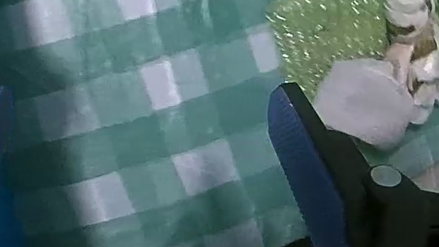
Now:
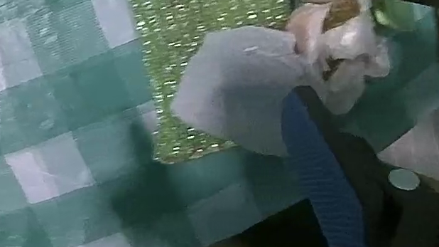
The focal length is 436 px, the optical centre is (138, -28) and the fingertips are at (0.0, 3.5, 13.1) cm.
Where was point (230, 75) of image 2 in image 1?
[356, 88]
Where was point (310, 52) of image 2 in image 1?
[401, 76]
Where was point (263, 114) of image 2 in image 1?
[376, 115]
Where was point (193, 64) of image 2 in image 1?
[325, 82]
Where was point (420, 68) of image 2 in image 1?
out of view
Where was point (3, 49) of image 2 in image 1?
[179, 72]
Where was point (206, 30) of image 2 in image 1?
[331, 60]
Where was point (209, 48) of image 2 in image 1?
[337, 70]
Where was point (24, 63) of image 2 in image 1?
[195, 83]
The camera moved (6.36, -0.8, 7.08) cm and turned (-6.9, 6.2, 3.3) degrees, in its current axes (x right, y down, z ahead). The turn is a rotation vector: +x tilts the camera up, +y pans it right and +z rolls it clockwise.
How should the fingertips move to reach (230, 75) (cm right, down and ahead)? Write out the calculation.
Match in image 1: (356, 88)
Lens distortion: too large to triangulate
Depth: about 15.7 cm
Right of the camera: about 3.5 cm
Down from the camera: about 3.8 cm
Offset = (right, down, depth) - fingertips = (3.5, 3.8, 15.7) - (0.0, 3.5, 13.1) = (3.5, 0.3, 2.6) cm
Between the fingers? no
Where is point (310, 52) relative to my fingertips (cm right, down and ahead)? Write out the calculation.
Match in image 1: (401, 76)
Lens distortion: too large to triangulate
Depth: about 17.8 cm
Right of the camera: about 7.6 cm
Down from the camera: about 3.5 cm
Offset = (right, down, depth) - fingertips = (7.6, 3.5, 17.8) - (0.0, 3.5, 13.1) = (7.6, 0.0, 4.7) cm
Between the fingers? no
